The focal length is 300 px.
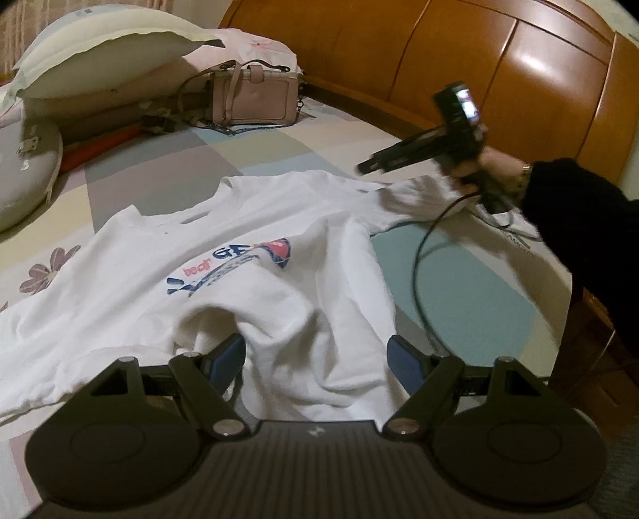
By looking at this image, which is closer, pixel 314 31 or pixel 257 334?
pixel 257 334

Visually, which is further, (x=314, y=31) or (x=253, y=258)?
(x=314, y=31)

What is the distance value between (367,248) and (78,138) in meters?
0.64

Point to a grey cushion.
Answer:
(24,172)

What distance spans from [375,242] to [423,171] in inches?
12.45

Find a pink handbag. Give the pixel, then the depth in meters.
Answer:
(256, 98), 0.580 meters

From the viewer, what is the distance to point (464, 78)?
1.806ft

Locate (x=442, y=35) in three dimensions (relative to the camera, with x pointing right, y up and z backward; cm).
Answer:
(32.7, 60.4, -53.9)

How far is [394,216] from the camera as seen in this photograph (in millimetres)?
428

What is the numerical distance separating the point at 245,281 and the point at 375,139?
2.068ft

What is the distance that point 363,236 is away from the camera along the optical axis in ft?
1.24

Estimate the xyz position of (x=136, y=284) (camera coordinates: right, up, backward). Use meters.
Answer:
(-0.178, -0.015, -0.257)

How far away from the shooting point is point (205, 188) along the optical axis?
401 mm

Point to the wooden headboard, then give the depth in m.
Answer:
(499,68), 0.478 m

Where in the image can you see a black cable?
(415, 271)

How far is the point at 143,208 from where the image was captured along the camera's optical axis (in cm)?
34.8

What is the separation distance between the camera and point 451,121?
293mm

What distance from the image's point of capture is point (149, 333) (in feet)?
0.73

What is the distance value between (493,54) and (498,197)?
482 mm

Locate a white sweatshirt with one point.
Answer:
(280,288)

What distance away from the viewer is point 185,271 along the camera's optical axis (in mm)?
280
